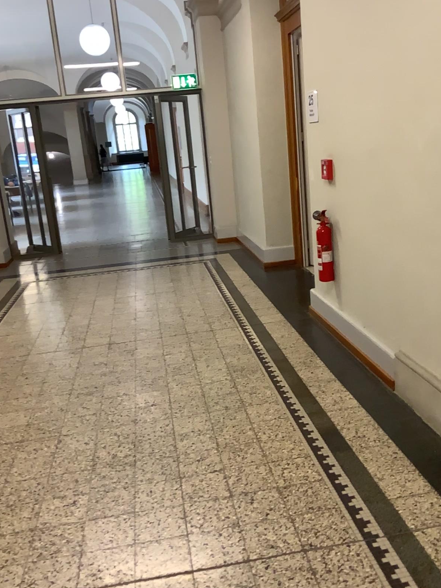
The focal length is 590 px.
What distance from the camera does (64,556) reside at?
224 centimetres

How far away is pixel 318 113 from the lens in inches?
163

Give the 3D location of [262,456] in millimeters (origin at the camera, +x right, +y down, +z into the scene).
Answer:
(197, 757, 2785)

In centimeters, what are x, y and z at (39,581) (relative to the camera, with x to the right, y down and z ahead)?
(-64, 102, 213)

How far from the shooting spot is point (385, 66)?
295cm

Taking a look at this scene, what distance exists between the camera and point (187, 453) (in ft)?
9.42

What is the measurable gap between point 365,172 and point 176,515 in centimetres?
215

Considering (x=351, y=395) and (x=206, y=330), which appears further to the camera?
(x=206, y=330)

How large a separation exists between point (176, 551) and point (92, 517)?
0.43 m

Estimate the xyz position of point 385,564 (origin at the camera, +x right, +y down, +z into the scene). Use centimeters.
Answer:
(56, 92, 204)

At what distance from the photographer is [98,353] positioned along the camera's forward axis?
4.35 meters

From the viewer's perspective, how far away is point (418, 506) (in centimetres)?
232

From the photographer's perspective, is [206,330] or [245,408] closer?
[245,408]

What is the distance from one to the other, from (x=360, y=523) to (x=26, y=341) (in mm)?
3243

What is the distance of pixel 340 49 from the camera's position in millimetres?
3545

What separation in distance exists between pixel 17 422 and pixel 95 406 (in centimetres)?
44

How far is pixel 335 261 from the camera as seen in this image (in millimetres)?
4192

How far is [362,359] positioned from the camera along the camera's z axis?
12.3ft

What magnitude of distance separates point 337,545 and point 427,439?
0.86 m

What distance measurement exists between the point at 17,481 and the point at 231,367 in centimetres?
157
